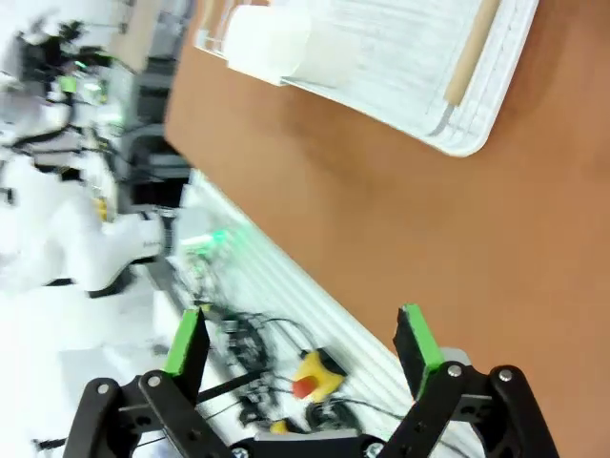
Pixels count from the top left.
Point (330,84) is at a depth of 38.1 cm.
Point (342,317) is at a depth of 63.1 cm.
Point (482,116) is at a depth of 31.5 cm.
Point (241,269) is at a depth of 84.4 cm.
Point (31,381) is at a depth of 176.9 cm.
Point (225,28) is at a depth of 66.5 cm.
